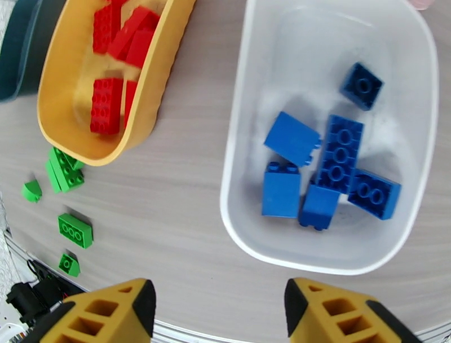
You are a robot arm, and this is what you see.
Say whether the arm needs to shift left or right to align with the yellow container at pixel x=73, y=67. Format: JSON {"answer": "left"}
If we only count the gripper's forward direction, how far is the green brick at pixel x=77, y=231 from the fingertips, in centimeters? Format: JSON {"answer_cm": 16.2}
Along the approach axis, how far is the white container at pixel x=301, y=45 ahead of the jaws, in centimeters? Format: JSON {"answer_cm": 16.5}
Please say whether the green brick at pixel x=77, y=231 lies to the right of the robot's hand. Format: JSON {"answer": false}
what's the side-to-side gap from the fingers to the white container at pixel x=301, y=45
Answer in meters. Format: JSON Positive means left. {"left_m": -0.070}
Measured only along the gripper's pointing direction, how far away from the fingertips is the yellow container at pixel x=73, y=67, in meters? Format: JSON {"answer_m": 0.211}
